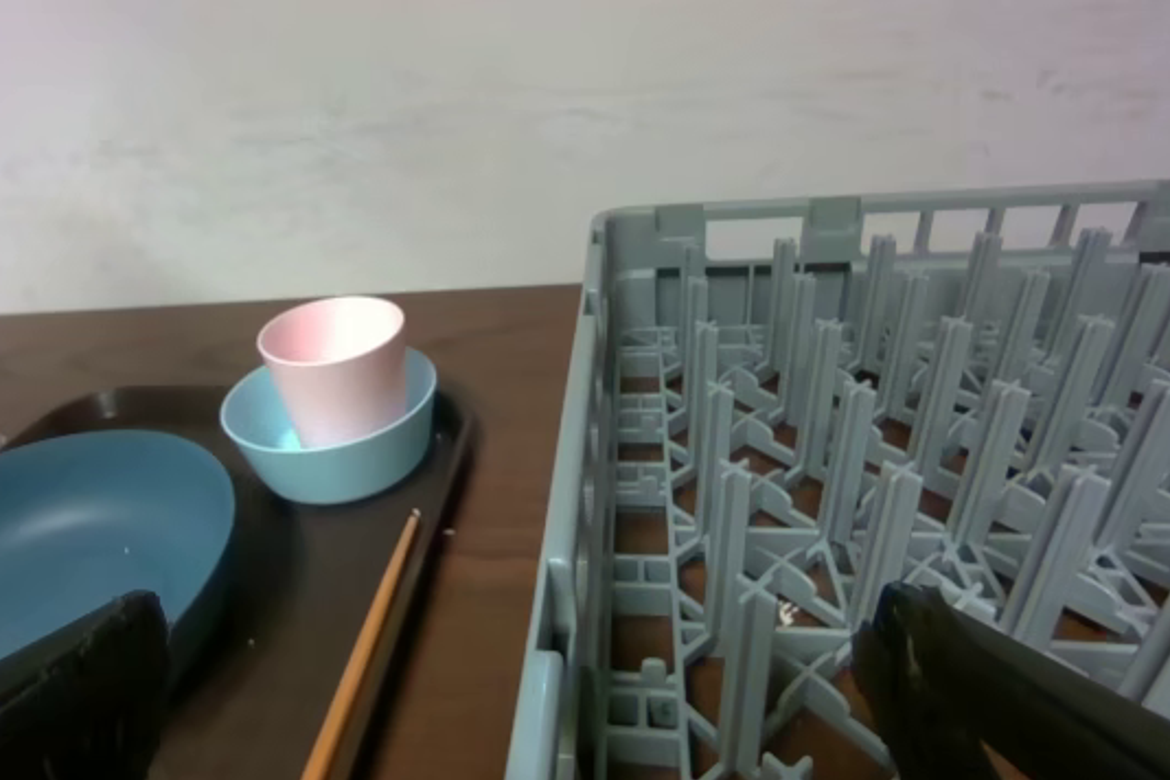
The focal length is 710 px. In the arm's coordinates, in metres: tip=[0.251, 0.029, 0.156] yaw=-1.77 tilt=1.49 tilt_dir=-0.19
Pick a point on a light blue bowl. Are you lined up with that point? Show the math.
Light blue bowl: pixel (342, 472)
Where the gripper would land if lowered straight down: below the image
Error right in the image ≈ -0.100 m
Error up in the image ≈ 0.231 m
Image right, in the arm's axes = (cos(yaw), sin(yaw)) = (cos(-1.77), sin(-1.77)) = (-0.198, -0.980)
Image up, in the arm's axes = (-sin(yaw), cos(yaw)) = (0.980, -0.198)
Move = error right × image right + error up × image up = -0.100 × (-0.198, -0.980) + 0.231 × (0.980, -0.198) = (0.246, 0.052) m
Goal = tip + move = (0.251, 0.029) + (0.246, 0.052) = (0.497, 0.081) m
Distance to move = √(0.246² + 0.052²) = 0.251 m
Lined up (within 0.02 m)? 0.251 ≥ 0.02, so no
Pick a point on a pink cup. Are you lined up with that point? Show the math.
Pink cup: pixel (331, 340)
Where the gripper would land if lowered straight down: below the image
Error right in the image ≈ -0.106 m
Error up in the image ≈ 0.289 m
Image right, in the arm's axes = (cos(yaw), sin(yaw)) = (cos(-1.77), sin(-1.77)) = (-0.198, -0.980)
Image up, in the arm's axes = (-sin(yaw), cos(yaw)) = (0.980, -0.198)
Move = error right × image right + error up × image up = -0.106 × (-0.198, -0.980) + 0.289 × (0.980, -0.198) = (0.304, 0.047) m
Goal = tip + move = (0.251, 0.029) + (0.304, 0.047) = (0.555, 0.076) m
Distance to move = √(0.304² + 0.047²) = 0.308 m
Lined up (within 0.02 m)? 0.308 ≥ 0.02, so no
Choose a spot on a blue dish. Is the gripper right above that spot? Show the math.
Blue dish: pixel (84, 518)
Where the gripper would land if lowered straight down: below the image
Error right in the image ≈ -0.245 m
Error up in the image ≈ 0.230 m
Image right, in the arm's axes = (cos(yaw), sin(yaw)) = (cos(-1.77), sin(-1.77)) = (-0.198, -0.980)
Image up, in the arm's axes = (-sin(yaw), cos(yaw)) = (0.980, -0.198)
Move = error right × image right + error up × image up = -0.245 × (-0.198, -0.980) + 0.230 × (0.980, -0.198) = (0.274, 0.195) m
Goal = tip + move = (0.251, 0.029) + (0.274, 0.195) = (0.525, 0.224) m
Distance to move = √(0.274² + 0.195²) = 0.336 m
Lined up (within 0.02 m)? 0.336 ≥ 0.02, so no
